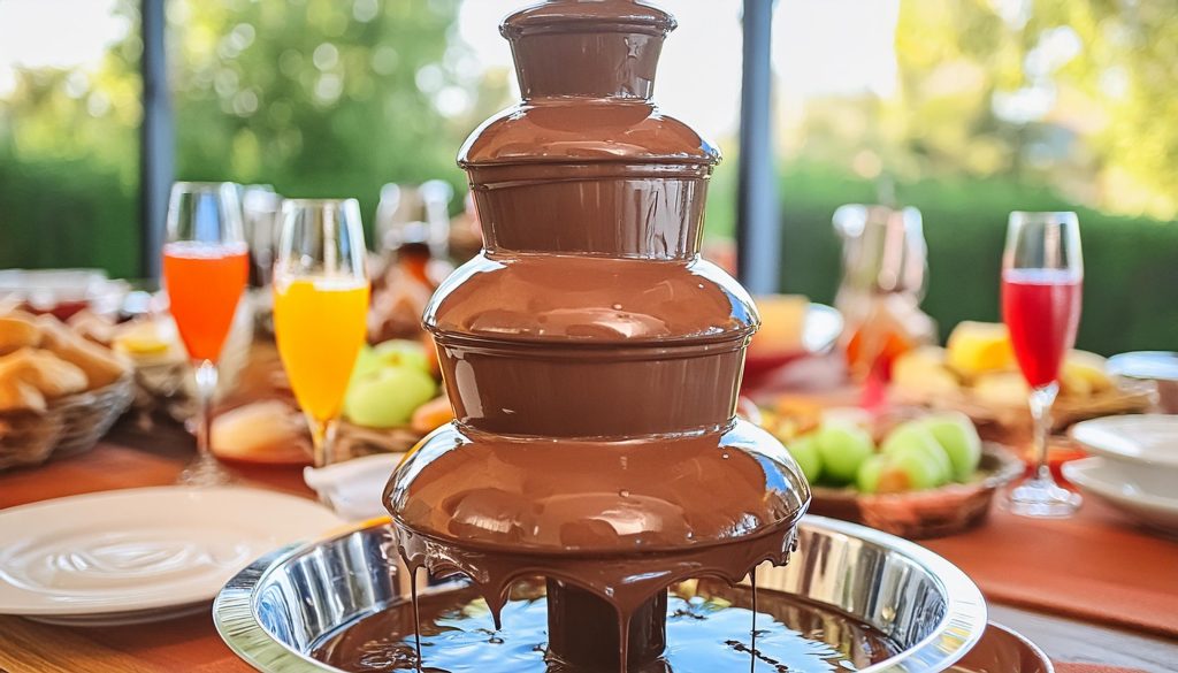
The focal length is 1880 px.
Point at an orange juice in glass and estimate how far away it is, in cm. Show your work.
Pixel: (320, 307)
Opposite edges: (320, 466), (322, 199)
Size in pixels = sqrt((322 - 320)^2 + (466 - 199)^2) = 267 px
Physical size ≈ 17.7 cm
Depth = focal length * physical size / size in pixels = 1880 * 17.7 / 267 = 124.6 cm
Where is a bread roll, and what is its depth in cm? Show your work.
Pixel: (82, 353)
Opposite edges: (38, 323), (117, 379)
Size in pixels = sqrt((117 - 38)^2 + (379 - 323)^2) = 97 px
Physical size ≈ 6.8 cm
Depth = focal length * physical size / size in pixels = 1880 * 6.8 / 97 = 131.8 cm
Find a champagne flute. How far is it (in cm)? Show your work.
Pixel: (1042, 335)
Opposite edges: (1042, 212), (1042, 517)
Size in pixels = 517 - 212 = 305 px
Physical size ≈ 20.6 cm
Depth = focal length * physical size / size in pixels = 1880 * 20.6 / 305 = 127.0 cm
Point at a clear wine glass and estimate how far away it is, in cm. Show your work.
Pixel: (204, 296)
Opposite edges: (204, 183), (204, 484)
Size in pixels = 484 - 183 = 301 px
Physical size ≈ 21.2 cm
Depth = focal length * physical size / size in pixels = 1880 * 21.2 / 301 = 132.4 cm
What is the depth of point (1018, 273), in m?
1.292
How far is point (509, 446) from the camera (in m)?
0.864
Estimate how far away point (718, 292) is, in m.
0.872
